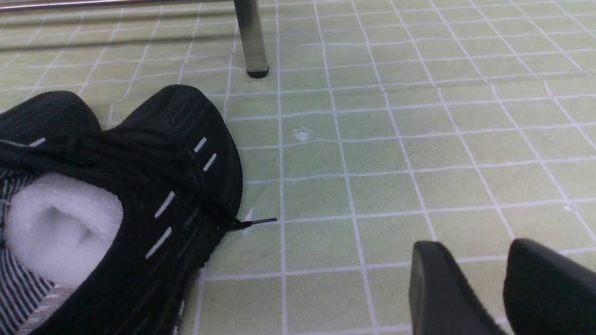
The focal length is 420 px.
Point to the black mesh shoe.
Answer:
[163,186]

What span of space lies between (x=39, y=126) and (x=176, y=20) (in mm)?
381

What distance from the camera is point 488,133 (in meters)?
0.401

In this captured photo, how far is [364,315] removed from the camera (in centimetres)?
27.7

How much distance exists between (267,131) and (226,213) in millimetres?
130

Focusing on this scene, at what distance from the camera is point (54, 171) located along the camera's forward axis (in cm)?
24.8

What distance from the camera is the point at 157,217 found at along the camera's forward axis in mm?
262

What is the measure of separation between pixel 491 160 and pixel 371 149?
10.5 centimetres

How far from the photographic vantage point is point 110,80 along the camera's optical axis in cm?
51.8

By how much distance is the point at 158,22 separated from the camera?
0.630 m

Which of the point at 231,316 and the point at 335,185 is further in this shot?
the point at 335,185

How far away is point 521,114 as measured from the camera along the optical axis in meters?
0.418

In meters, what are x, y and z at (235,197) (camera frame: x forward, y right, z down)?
(0.339, -0.058, 0.018)

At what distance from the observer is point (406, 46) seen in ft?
1.727

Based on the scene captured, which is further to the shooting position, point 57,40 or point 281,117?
point 57,40

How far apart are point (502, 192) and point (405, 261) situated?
0.361 feet

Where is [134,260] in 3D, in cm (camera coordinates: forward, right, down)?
(23.7, -9.6, 4.8)

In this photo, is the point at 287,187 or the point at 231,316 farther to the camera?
the point at 287,187
